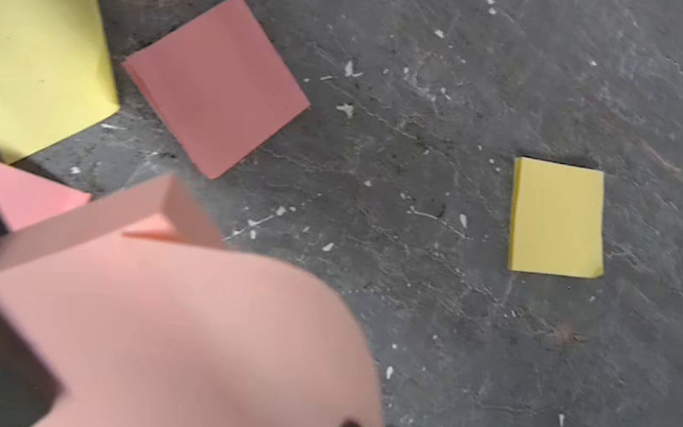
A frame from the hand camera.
Does the point at x=366, y=138 lie farther from the camera than the point at x=52, y=96? yes
Which one is farther, camera-wise: the point at x=553, y=133 or the point at x=118, y=397? the point at x=553, y=133
Is the point at x=270, y=243 nearer the camera than the point at x=9, y=163, or is it the reverse? the point at x=9, y=163
How far does the camera sit from the point at x=281, y=50? 336 millimetres
